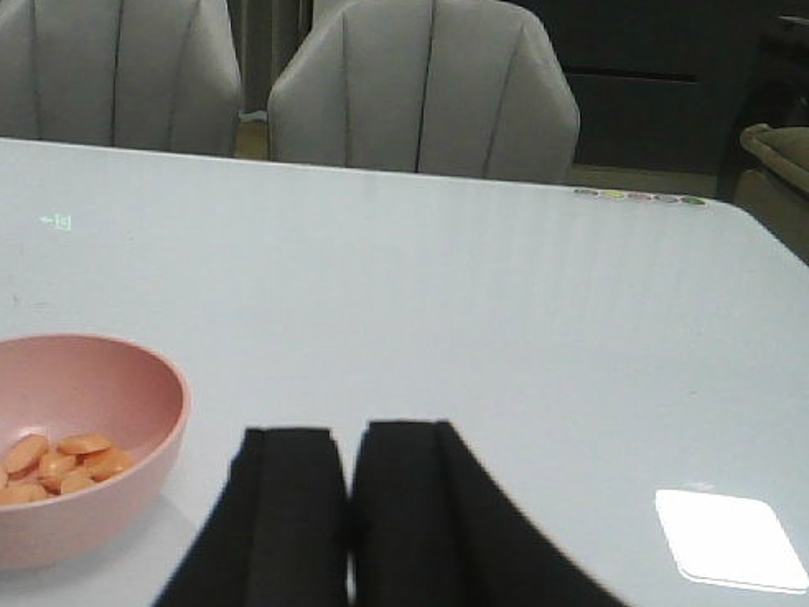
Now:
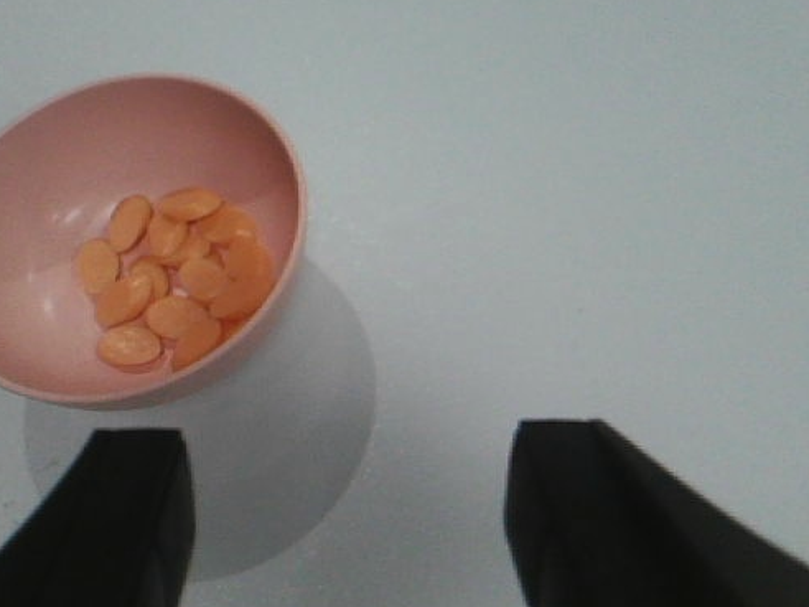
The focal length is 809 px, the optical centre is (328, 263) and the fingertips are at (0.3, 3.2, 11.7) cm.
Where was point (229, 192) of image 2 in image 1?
[118, 438]
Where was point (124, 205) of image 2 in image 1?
[25, 440]
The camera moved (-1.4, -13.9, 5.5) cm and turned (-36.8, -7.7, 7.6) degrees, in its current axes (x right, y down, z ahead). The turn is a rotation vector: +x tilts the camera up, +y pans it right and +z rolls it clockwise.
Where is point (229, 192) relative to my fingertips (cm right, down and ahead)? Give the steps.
Match in image 1: (118, 438)
Lens distortion: small
Corrected for the turn = (118, 438) rotated by (36.8, 7.7, -7.6) degrees = (214, -83)
Disparity in y = -83 − 192 = -275 px
Pixels from centre = -83 − 263 = -346 px
Depth = (focal length × move down − pixels from centre × move ahead) ÷ disparity = (809 × (-13.9) − (-346) × 5.5) ÷ (-275) = (-11245.1 − (-1903)) ÷ (-275) = -9342.1 ÷ (-275) = 34.0 cm
Right of the camera = (x − centre x) × depth ÷ focal length = (229 − 328) × 34.0 ÷ 809 = -4.2 cm
Down from the camera = (y − centre y) × depth ÷ focal length = (192 − 263) × 34.0 ÷ 809 = -3.0 cm
From the fingertips = (right, down, depth) − fingertips = (-4.2, -3.0, 34.0) − (0.3, 3.2, 11.7) = (-4.5, -6.2, 22.3) cm
Is that point where the fingertips would close? no
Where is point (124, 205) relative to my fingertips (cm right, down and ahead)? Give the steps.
Match in image 1: (25, 440)
Lens distortion: small
Corrected for the turn = (25, 440) rotated by (36.8, 7.7, -7.6) degrees = (123, -66)
Disparity in y = -66 − 205 = -271 px
Pixels from centre = -66 − 263 = -329 px
Depth = (focal length × move down − pixels from centre × move ahead) ÷ disparity = (809 × (-13.9) − (-329) × 5.5) ÷ (-271) = (-11245.1 − (-1809.5)) ÷ (-271) = -9435.6 ÷ (-271) = 34.8 cm
Right of the camera = (x − centre x) × depth ÷ focal length = (124 − 328) × 34.8 ÷ 809 = -8.8 cm
Down from the camera = (y − centre y) × depth ÷ focal length = (205 − 263) × 34.8 ÷ 809 = -2.5 cm
From the fingertips = (right, down, depth) − fingertips = (-8.8, -2.5, 34.8) − (0.3, 3.2, 11.7) = (-9.1, -5.7, 23.1) cm
Is that point where the fingertips would close? no
